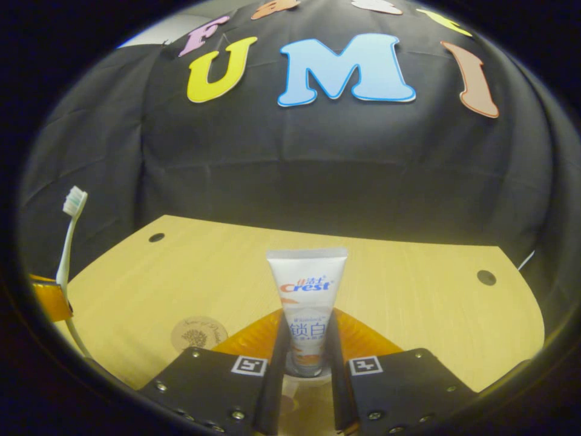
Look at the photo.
Prompt: In this picture, how far from the camera is the tube at (x=307, y=290)?
Response: Approximately 0.106 meters.

Prompt: In this picture, how far from the camera is the light wooden table at (x=436, y=315)?
Response: Approximately 0.187 meters.

Prompt: In this picture, how far from the camera is the round brown coaster at (x=198, y=333)?
Response: Approximately 0.197 meters.

Prompt: In this picture, how far from the camera is the point at (x=428, y=217)?
Response: Approximately 0.397 meters.

Prompt: In this picture, how far from the camera is the point at (x=219, y=300)?
Response: Approximately 0.262 meters.

Prompt: In this picture, how far from the camera is the point at (x=268, y=175)?
Response: Approximately 0.521 meters.

